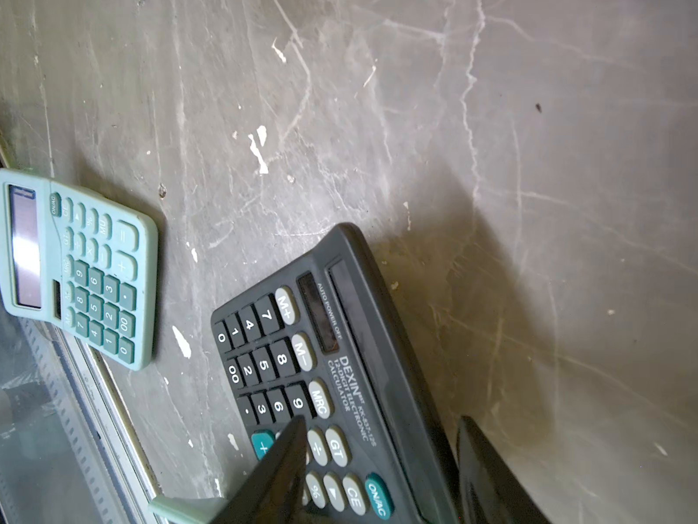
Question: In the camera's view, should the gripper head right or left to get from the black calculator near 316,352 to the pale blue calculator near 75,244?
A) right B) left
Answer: B

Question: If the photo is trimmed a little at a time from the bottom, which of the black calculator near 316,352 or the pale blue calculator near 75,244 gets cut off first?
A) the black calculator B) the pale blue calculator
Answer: A

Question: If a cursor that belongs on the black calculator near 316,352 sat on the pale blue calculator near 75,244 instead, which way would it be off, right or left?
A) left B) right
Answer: A

